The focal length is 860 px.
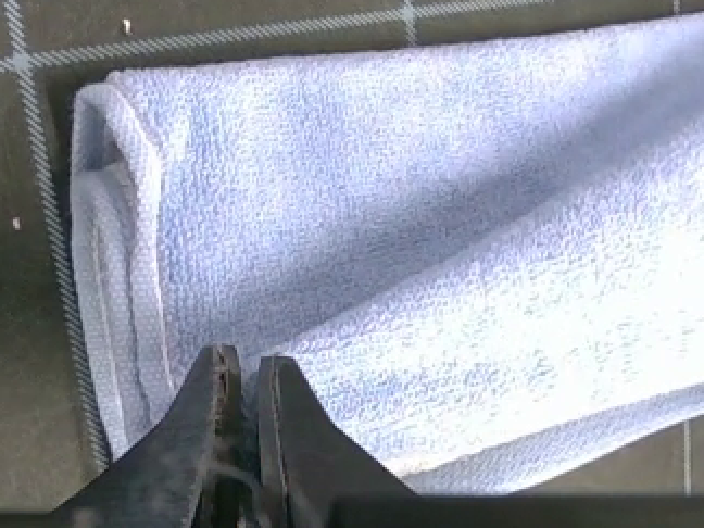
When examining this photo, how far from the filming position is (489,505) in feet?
0.116

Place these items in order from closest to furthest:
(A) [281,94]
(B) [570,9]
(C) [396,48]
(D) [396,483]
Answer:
(D) [396,483], (A) [281,94], (C) [396,48], (B) [570,9]

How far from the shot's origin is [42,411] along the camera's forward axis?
0.623 ft

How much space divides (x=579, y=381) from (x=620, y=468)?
11.3 centimetres

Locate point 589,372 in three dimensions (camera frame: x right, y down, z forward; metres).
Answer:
(0.056, 0.026, 0.211)

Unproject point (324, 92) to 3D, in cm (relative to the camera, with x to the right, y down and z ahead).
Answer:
(-0.7, -4.2, 20.8)

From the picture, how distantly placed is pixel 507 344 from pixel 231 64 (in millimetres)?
90

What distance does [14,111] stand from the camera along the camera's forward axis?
0.584 feet

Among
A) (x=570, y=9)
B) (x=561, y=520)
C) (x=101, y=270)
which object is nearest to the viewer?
(x=561, y=520)

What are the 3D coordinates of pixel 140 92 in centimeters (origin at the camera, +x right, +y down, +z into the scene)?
(-4.6, -3.7, 18.0)

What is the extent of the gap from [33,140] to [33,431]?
0.066m

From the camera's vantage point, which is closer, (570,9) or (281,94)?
(281,94)

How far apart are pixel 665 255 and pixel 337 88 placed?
9.2cm

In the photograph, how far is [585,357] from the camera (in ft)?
0.687

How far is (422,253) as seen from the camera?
0.214m

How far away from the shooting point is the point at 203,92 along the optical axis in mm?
190

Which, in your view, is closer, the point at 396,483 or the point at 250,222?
the point at 396,483

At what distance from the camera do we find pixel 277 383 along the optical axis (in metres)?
0.124

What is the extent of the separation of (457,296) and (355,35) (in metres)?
0.077

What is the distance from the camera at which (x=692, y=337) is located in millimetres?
229

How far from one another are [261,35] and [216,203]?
4.7 centimetres

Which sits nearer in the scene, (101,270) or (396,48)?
(101,270)

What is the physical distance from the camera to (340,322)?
18.2cm
